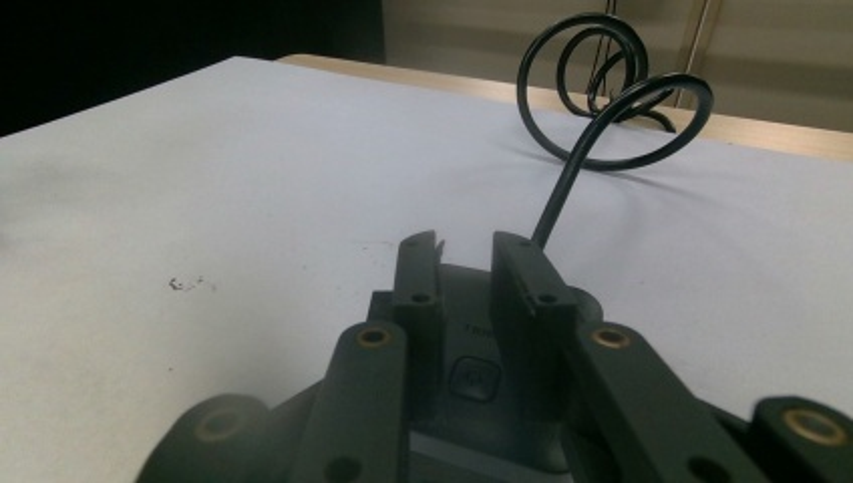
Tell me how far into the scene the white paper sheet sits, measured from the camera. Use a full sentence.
Measured from the camera, the white paper sheet is 10.4 inches away.
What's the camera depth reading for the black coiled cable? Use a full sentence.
The depth of the black coiled cable is 7.7 inches.
